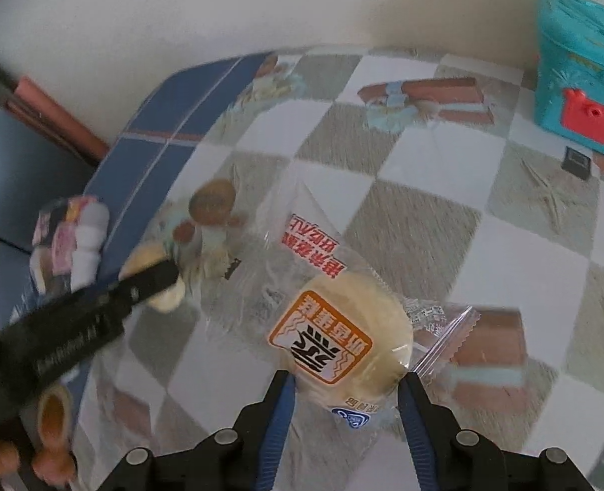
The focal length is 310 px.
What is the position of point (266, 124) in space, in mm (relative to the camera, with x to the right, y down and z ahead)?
(-32, -103, 248)

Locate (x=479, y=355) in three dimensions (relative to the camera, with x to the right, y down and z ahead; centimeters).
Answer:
(8.0, 4.8, 11.6)

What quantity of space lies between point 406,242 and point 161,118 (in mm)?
373

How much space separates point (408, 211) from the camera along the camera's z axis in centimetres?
16.2

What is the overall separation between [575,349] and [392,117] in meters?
0.181

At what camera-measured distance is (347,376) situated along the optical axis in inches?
3.81

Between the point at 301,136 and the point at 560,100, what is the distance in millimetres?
178

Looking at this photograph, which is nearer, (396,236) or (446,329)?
(446,329)

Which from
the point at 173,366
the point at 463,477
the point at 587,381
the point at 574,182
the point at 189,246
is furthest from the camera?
the point at 189,246

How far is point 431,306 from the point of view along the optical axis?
134 millimetres

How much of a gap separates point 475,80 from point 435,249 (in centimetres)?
14.8

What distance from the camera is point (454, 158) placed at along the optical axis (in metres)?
0.164

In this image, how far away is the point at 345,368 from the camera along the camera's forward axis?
0.096m

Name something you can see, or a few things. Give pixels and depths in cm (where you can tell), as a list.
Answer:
- teal toy box (598, 66)
- wrapped steamed cake (343, 341): 9.6 cm

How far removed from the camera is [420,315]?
0.133m

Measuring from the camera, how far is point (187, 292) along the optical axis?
0.677 feet

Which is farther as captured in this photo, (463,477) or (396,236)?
(396,236)

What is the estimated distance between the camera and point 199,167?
0.262 meters
